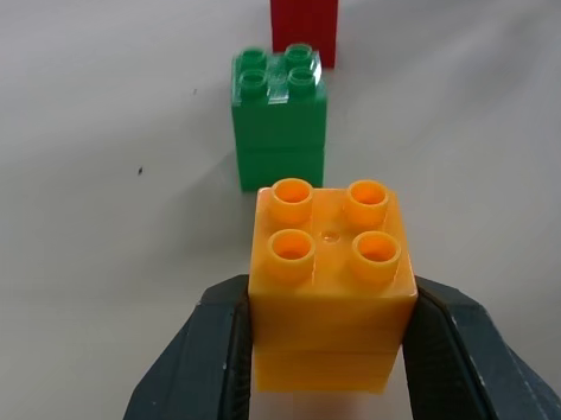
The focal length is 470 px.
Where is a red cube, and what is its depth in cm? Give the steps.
Location: (306, 17)
Edge pixels: (271, 22), (337, 22)
Size in pixels = 337 − 271 = 66 px
Physical size ≈ 3.0 cm
Depth = focal length × physical size / size in pixels = 470 × 3.0 / 66 = 21.4 cm
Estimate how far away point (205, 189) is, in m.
0.18
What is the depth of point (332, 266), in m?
0.09
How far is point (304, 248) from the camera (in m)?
0.09
